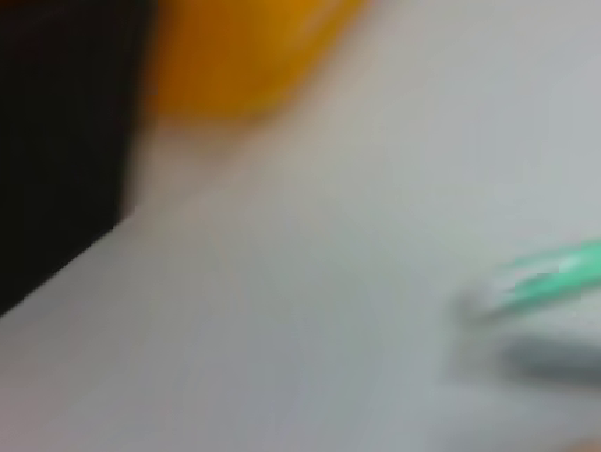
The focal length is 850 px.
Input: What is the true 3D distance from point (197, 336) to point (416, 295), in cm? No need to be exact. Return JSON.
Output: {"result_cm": 8}
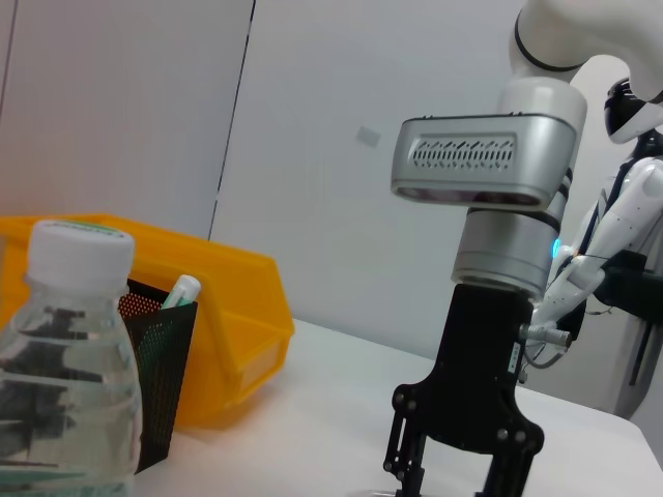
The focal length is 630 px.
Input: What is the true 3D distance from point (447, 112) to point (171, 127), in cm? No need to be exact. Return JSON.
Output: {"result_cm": 35}
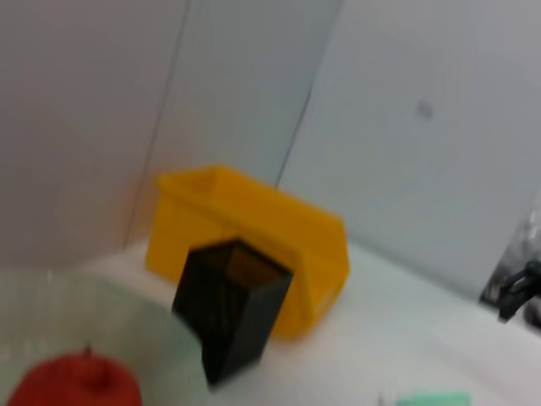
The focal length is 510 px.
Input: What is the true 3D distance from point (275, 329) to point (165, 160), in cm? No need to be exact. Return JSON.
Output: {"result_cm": 24}
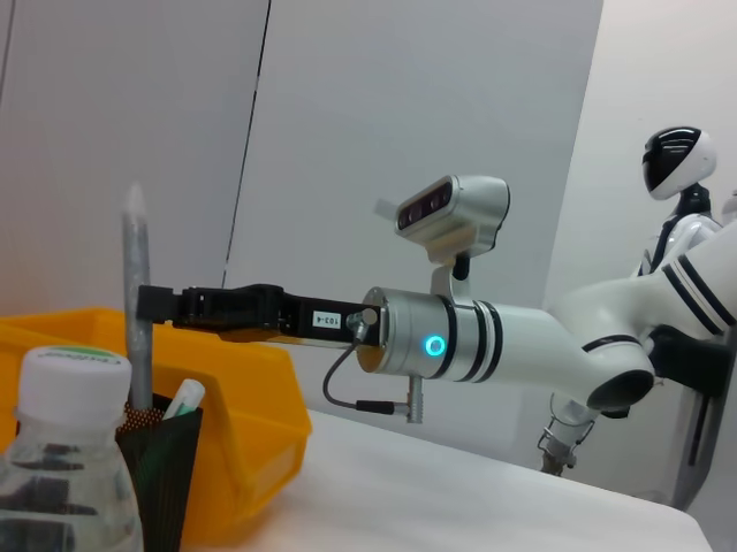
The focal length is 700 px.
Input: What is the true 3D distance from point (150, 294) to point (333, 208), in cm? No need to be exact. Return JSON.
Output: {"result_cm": 48}
